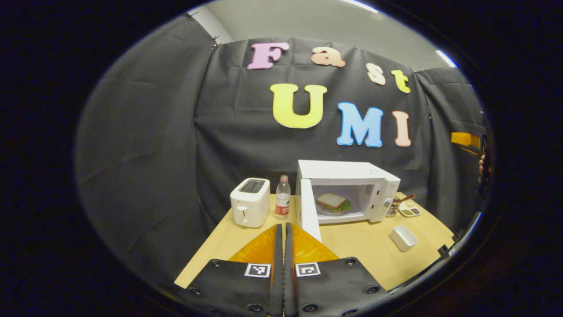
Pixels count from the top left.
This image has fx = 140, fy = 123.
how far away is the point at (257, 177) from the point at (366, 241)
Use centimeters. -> roughly 71.2 centimeters
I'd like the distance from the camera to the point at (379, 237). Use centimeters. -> roughly 41.8 centimeters
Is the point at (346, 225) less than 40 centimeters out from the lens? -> nope
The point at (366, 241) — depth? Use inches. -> roughly 16.6 inches
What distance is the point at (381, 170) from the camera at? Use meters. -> roughly 0.570 meters
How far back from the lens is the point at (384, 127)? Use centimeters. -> roughly 79.3 centimeters
